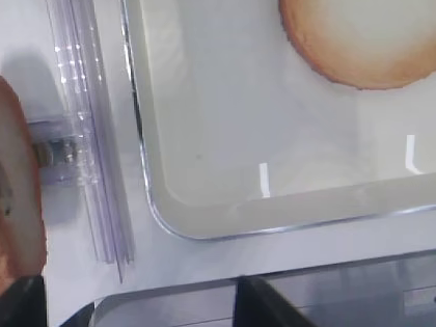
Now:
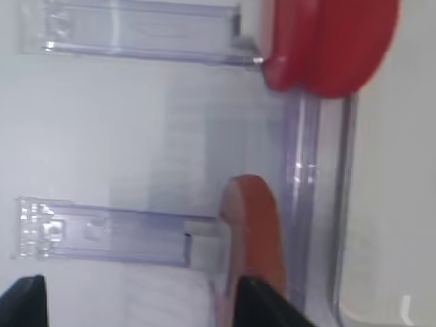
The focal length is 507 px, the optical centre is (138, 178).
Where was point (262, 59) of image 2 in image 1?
out of view
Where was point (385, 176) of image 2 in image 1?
[194, 28]
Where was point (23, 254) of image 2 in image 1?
out of view
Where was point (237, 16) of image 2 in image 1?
out of view
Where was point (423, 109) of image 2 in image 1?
out of view
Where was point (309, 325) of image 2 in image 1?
on the gripper
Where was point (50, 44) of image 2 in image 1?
out of view
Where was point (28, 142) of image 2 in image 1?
out of view
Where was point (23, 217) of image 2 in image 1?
out of view
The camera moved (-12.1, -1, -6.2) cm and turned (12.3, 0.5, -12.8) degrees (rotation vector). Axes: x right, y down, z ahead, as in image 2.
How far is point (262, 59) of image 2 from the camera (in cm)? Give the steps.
In image 1: out of view, so can't triangulate
Depth by eye ≈ 29.9 cm
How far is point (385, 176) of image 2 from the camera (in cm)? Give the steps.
In image 1: (194, 28)
Lens distortion: small
Without the rotation = (194, 28) rotated by (-12.3, -0.5, 12.8) degrees = (206, 155)
Shift in x = 206 − 385 = -179 px
Pixels from centre = 206 − 138 = 68 px
Depth = (focal length × move right − pixels from centre × move ahead) ÷ shift = (507 × (-12.1) − 68 × (-6.2)) ÷ (-179) = (-6134.7 − (-421.6)) ÷ (-179) = -5713.1 ÷ (-179) = 31.9 cm
